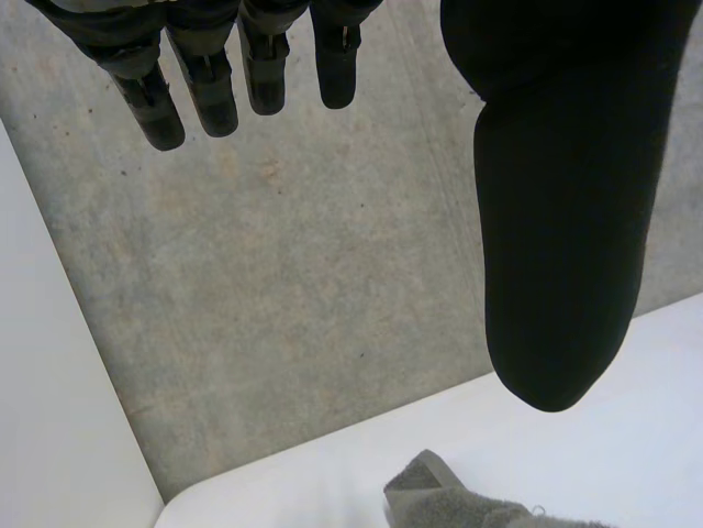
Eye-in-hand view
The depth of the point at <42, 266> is 0.551 meters.
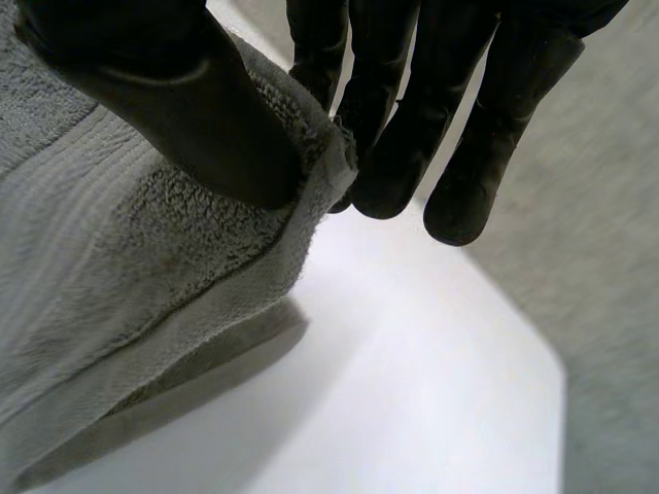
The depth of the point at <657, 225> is 0.533 meters.
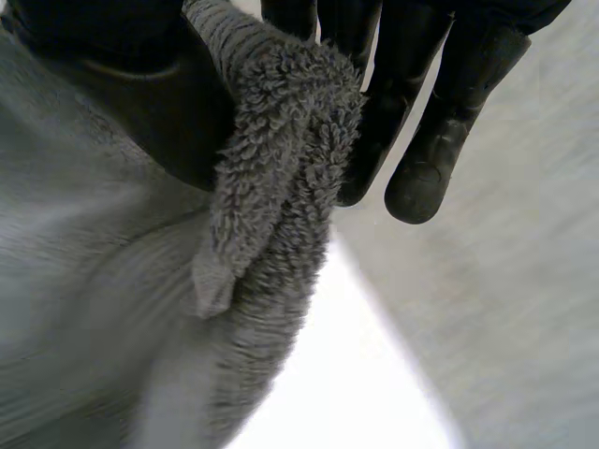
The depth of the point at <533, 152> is 0.510 meters.
